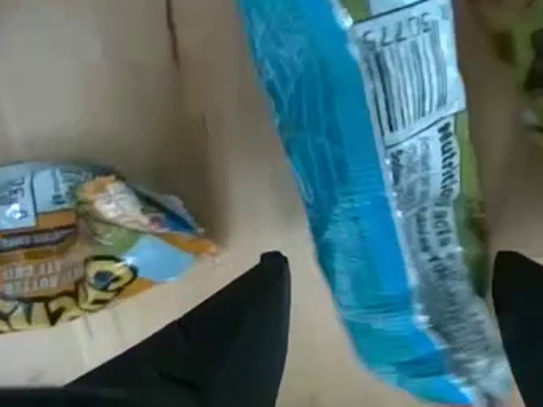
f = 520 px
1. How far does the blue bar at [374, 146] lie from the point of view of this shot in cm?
7.7 centimetres.
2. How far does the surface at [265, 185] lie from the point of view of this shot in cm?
11.5 centimetres.
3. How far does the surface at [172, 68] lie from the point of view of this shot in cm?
10.5 centimetres.
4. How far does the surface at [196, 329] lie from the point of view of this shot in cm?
7.5 centimetres.
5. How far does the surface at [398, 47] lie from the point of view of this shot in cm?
7.2 centimetres.
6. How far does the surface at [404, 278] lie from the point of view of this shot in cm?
8.7 centimetres.
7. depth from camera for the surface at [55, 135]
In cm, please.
11.8 centimetres.
